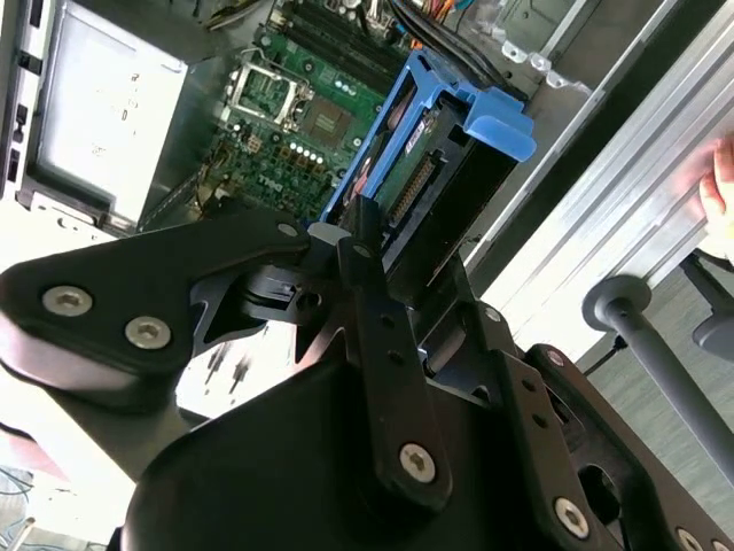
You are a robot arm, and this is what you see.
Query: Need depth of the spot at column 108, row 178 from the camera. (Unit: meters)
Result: 0.328m
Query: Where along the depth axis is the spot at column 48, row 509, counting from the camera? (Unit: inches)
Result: 80.7in
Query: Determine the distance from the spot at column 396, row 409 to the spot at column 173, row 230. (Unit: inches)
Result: 2.2in
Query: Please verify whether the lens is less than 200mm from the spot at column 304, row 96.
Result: No
